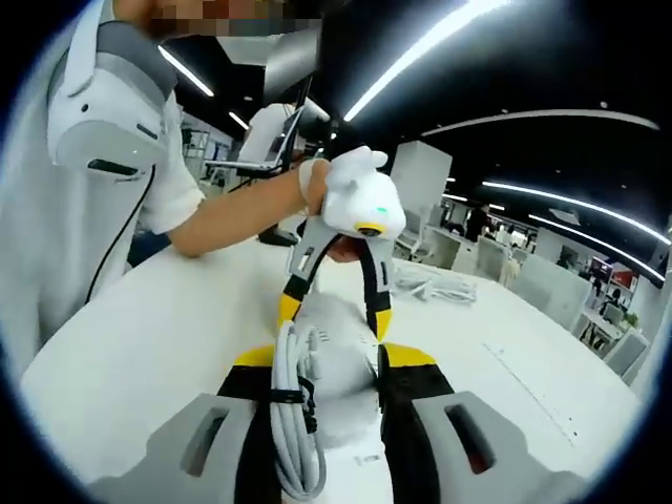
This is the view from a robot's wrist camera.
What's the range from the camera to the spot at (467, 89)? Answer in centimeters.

196.1 cm

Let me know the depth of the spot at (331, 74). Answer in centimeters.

279.7 cm

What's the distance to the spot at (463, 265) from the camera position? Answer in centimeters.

247.4 cm

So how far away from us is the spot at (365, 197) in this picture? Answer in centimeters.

18.3 cm

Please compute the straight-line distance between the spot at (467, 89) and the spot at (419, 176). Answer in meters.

2.514 m

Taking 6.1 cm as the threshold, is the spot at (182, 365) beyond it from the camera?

yep

